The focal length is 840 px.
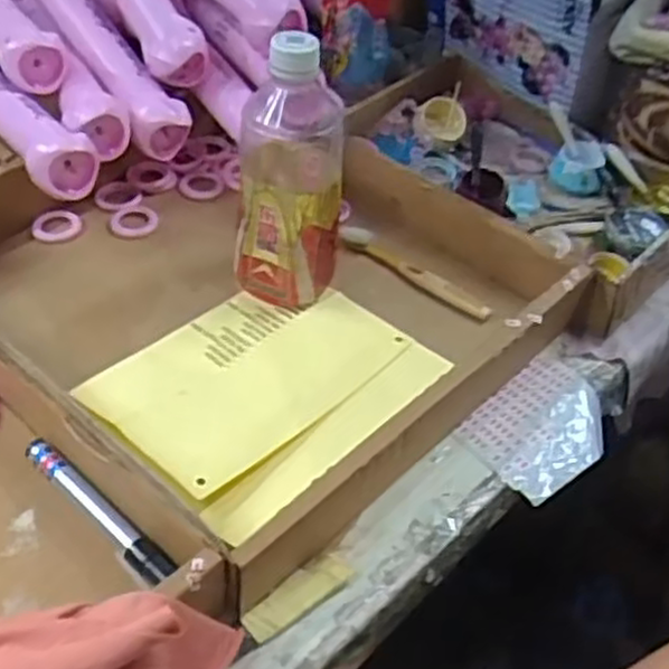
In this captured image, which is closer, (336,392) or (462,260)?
(336,392)

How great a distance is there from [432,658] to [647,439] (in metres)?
0.373

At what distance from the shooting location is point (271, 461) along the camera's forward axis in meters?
0.505

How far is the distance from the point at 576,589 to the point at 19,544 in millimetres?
750

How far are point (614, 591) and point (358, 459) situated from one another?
0.676 m

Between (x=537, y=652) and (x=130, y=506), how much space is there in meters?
0.747

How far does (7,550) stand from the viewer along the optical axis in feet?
1.502

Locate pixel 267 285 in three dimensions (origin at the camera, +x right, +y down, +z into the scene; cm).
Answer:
(-4.8, -3.5, 60.5)

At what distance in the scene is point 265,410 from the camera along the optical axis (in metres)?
0.538

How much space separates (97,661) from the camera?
34.9cm

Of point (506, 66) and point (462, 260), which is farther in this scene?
point (506, 66)

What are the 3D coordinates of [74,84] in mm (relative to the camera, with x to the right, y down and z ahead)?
(-204, -195, 665)

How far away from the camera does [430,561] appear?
485mm

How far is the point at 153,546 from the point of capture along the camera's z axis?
1.476 feet

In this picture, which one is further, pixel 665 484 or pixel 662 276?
pixel 665 484

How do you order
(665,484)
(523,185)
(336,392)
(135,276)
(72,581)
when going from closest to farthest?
(72,581) < (336,392) < (135,276) < (523,185) < (665,484)

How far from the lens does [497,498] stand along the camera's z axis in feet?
1.718

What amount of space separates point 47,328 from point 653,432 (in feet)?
2.375

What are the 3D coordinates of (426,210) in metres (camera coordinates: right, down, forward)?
(0.074, -0.099, 0.683)

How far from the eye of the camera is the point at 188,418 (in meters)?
0.516

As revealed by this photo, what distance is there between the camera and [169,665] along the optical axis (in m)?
0.378

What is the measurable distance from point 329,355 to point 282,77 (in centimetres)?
18.5

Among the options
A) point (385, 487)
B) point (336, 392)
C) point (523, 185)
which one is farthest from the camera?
point (523, 185)
